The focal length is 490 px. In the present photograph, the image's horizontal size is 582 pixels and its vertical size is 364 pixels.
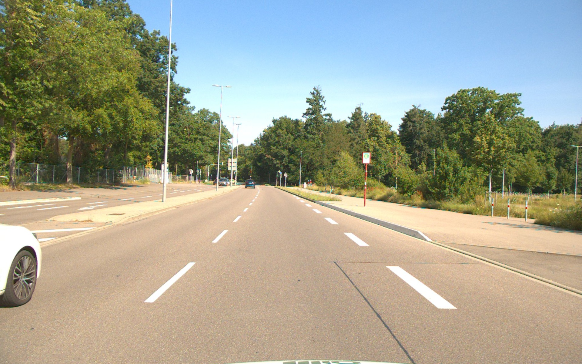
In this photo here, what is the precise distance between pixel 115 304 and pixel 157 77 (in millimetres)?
59298

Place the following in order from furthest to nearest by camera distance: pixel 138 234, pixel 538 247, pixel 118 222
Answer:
pixel 118 222 > pixel 138 234 > pixel 538 247

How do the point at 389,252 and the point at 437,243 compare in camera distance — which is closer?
the point at 389,252

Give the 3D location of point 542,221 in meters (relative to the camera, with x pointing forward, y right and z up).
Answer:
(21.35, 10.75, -1.75)

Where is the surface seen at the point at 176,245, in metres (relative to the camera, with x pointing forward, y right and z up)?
(11.61, -2.84, -1.49)

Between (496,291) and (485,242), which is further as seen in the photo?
(485,242)

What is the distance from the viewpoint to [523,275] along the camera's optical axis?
8.65 meters

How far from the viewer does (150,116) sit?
51.4 metres

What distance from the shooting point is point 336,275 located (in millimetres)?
8076

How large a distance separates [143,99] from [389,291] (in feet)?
178

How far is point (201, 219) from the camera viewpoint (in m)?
19.1

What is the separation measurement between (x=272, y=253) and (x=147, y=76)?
49424 millimetres

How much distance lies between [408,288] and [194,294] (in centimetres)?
312

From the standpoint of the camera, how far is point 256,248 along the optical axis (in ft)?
37.1

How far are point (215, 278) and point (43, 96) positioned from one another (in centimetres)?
3460

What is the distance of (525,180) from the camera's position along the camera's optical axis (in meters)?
60.7

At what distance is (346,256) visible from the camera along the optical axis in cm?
1036

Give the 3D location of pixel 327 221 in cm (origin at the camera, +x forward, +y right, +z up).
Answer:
(1892, 123, -158)

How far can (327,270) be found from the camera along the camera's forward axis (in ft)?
28.4

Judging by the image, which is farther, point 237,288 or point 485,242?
point 485,242

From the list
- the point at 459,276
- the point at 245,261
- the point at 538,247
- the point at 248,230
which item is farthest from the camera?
the point at 248,230

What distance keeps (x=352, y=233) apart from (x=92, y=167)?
54391 millimetres

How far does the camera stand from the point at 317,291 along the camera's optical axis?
6904mm
